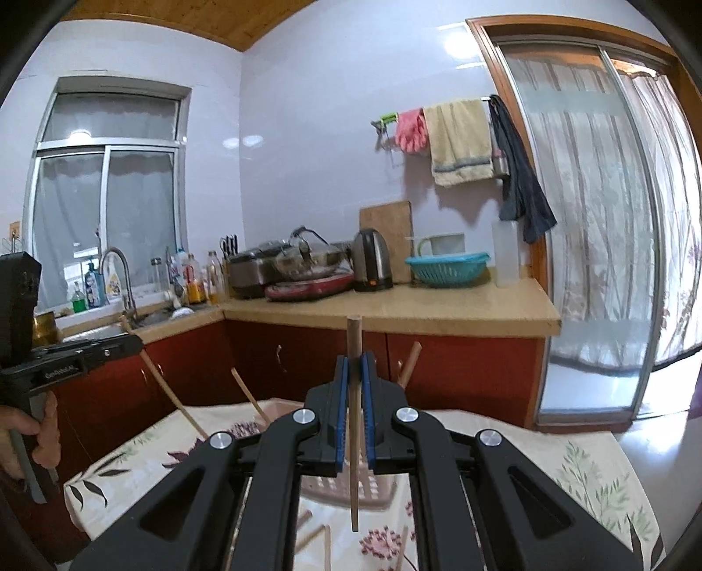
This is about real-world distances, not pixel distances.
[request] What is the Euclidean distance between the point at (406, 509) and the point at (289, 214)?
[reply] 149.0 cm
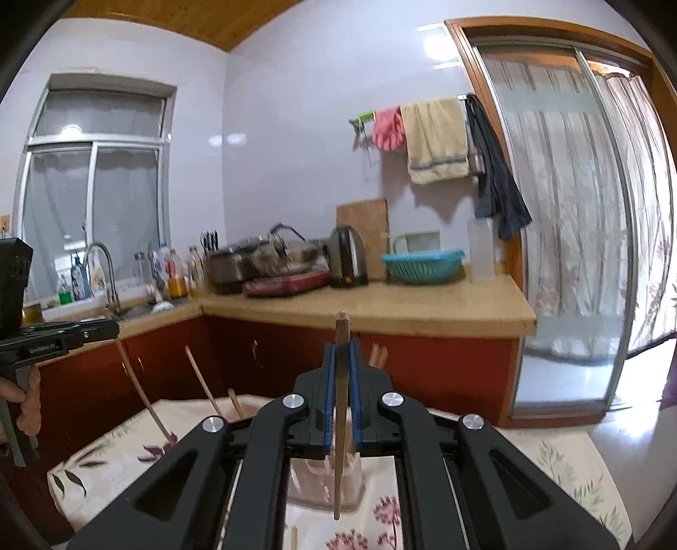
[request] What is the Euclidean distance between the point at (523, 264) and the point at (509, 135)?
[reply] 68.1 cm
